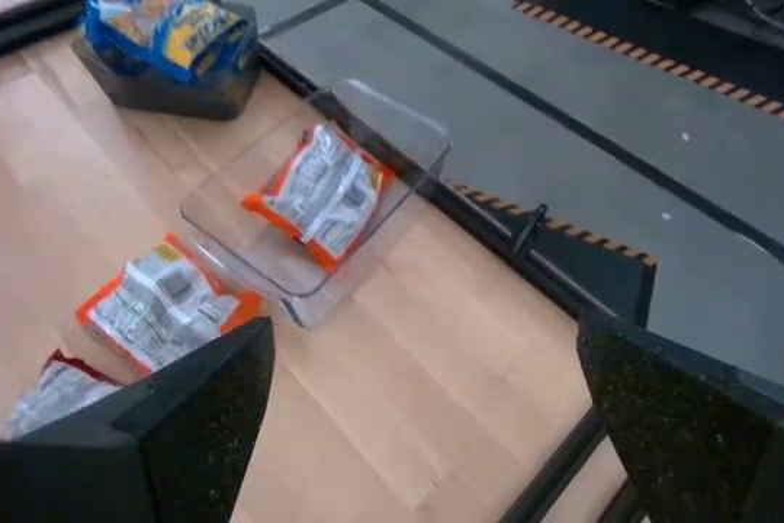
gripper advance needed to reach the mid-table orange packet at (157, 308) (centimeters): 29.4
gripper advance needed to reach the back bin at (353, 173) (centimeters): 40.8
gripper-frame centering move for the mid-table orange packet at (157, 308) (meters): 0.221 left, 0.138 down
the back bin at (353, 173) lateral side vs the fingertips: left
